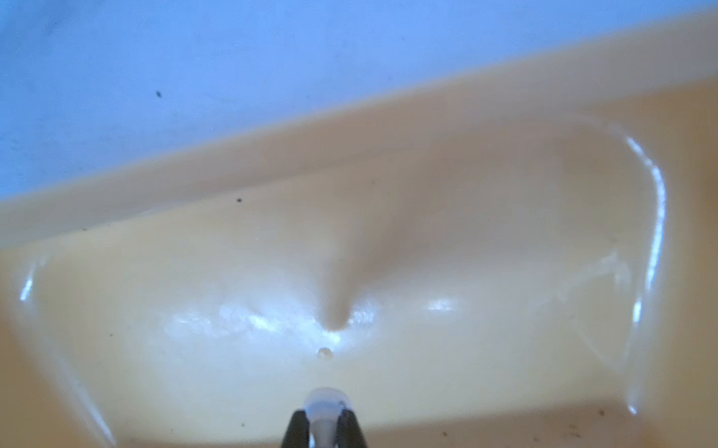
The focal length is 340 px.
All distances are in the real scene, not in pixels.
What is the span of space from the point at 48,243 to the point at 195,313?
0.182ft

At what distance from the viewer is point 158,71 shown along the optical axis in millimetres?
91

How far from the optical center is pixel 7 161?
9.7 centimetres

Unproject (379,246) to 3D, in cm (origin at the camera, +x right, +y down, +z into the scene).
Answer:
(0.6, 0.7, 11.4)

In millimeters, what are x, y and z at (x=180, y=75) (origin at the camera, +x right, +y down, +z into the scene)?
(-50, -39, 91)

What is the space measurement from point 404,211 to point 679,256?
0.087 meters

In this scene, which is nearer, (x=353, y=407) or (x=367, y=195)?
(x=367, y=195)

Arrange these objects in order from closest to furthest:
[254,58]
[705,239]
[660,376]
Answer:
1. [254,58]
2. [705,239]
3. [660,376]

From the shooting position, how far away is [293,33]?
0.293 ft

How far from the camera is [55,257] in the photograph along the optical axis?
0.110 meters

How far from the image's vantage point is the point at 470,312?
124 millimetres

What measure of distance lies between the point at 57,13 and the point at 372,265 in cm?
11.2

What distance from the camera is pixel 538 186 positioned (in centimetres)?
10.9

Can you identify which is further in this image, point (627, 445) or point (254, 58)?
point (627, 445)

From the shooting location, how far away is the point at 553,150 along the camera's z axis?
0.344 feet

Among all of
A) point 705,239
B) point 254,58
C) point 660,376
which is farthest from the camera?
point 660,376

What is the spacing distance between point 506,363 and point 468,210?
0.062 m

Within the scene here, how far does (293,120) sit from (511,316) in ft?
0.317

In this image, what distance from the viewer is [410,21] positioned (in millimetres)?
90

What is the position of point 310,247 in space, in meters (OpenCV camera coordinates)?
(-0.017, 0.008, 0.113)

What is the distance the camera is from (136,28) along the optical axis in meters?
0.087

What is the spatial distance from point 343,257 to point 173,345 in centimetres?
7.7

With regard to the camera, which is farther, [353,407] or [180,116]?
[353,407]
